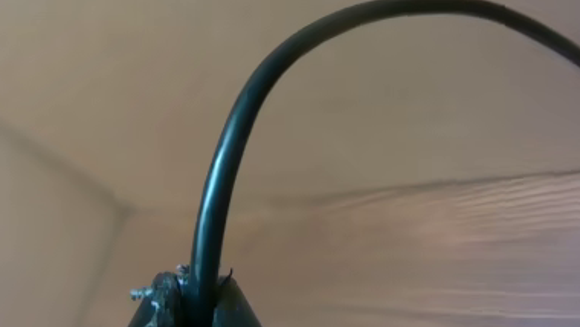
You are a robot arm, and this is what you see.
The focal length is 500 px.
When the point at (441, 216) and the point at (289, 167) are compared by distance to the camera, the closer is the point at (441, 216).
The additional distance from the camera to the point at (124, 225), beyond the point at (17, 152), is seventeen centimetres.
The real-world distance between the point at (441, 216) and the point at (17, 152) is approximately eighty-eight centimetres.
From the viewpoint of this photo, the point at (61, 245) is one hundred nine centimetres away.
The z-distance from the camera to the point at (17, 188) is one hundred three centimetres.
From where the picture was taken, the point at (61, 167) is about one hundred eleven centimetres away.
